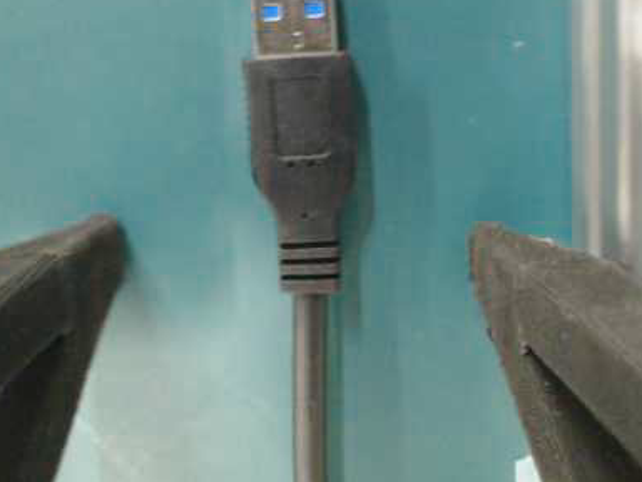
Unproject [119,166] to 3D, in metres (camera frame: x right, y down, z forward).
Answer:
(-0.031, -0.011, 0.164)

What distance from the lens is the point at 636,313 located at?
106 millimetres

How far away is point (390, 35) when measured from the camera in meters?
0.159

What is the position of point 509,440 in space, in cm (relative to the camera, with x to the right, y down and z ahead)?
(3.1, 3.3, 17.8)

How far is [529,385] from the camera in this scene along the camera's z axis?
135 mm

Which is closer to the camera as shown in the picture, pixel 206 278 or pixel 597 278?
pixel 597 278

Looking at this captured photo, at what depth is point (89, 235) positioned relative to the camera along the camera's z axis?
0.140 meters

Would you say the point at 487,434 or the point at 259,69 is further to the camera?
the point at 487,434

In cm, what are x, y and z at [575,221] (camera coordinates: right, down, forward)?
(3.8, -0.3, 16.4)

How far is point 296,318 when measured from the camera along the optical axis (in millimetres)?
168

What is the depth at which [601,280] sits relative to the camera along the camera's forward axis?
0.385 ft

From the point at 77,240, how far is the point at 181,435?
54 millimetres

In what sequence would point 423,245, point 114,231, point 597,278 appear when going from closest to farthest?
point 597,278, point 114,231, point 423,245

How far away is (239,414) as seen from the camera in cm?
17.7

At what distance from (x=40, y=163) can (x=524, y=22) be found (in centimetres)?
7.5

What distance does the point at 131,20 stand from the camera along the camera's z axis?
158 mm

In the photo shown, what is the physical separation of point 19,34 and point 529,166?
0.078 meters

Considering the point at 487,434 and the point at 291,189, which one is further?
the point at 487,434

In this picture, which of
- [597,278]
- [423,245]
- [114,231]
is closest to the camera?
[597,278]

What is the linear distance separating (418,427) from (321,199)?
4.4 centimetres

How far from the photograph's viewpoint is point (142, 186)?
0.165 m

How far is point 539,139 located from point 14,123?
0.079 metres
